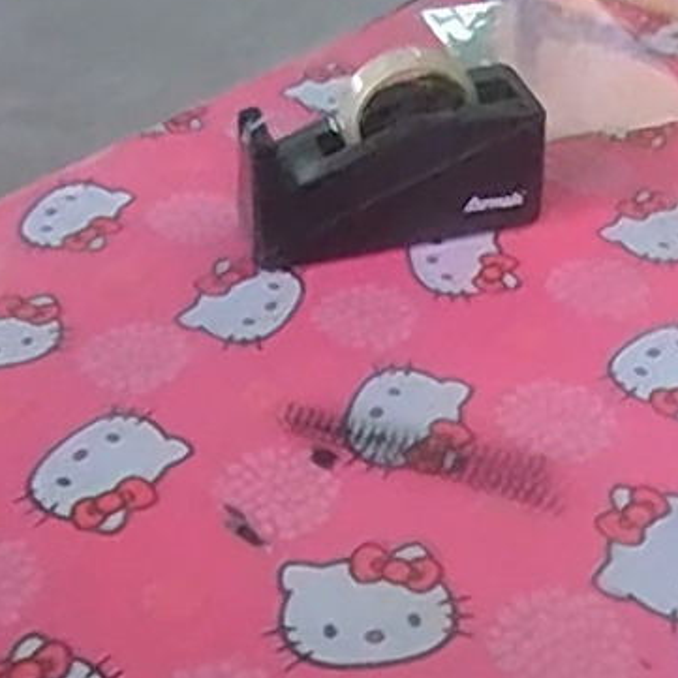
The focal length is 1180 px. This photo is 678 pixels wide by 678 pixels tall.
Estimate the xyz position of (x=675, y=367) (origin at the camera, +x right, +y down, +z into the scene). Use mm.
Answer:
(204, 17, 705)

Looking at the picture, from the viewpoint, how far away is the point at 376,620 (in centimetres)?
57.5

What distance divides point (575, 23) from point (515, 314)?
1.766ft

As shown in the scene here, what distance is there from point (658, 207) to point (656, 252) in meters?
0.057

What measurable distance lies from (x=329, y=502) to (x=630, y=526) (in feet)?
0.519

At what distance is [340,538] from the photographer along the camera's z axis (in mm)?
614

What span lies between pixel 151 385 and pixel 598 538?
0.917 ft

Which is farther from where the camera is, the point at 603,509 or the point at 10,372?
the point at 10,372

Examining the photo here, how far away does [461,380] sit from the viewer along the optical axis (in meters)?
0.709

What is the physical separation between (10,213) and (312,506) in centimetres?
36.6

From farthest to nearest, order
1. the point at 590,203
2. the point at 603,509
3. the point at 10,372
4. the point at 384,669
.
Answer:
1. the point at 590,203
2. the point at 10,372
3. the point at 603,509
4. the point at 384,669

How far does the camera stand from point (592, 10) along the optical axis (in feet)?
3.831

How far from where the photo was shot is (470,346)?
2.407ft

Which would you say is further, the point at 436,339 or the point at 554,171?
the point at 554,171

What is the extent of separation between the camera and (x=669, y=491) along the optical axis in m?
0.627

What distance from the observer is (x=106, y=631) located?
57.6cm

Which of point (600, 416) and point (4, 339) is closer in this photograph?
point (600, 416)

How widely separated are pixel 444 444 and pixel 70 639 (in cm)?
21.8

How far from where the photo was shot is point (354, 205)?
0.794 m

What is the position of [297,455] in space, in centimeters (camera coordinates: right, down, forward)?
(-2.2, 6.4, 66.4)

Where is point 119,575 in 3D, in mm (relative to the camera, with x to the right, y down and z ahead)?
(-108, 116, 604)

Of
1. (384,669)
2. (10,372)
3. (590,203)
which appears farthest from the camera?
(590,203)

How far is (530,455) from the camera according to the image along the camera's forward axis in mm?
654
